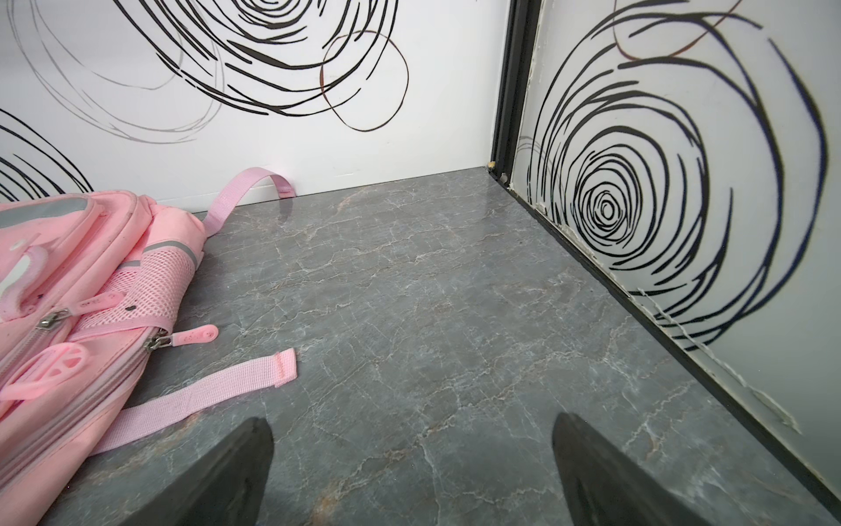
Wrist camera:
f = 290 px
How much reach is still needed along the approach axis to get level with the loose straps seen at 213,388? Use centimetres. Tell me briefly.
Answer: I'd say 9 cm.
hmm, the loose straps seen at 213,388... left of my hand or right? Tell me briefly.
Answer: Going by the photo, left.
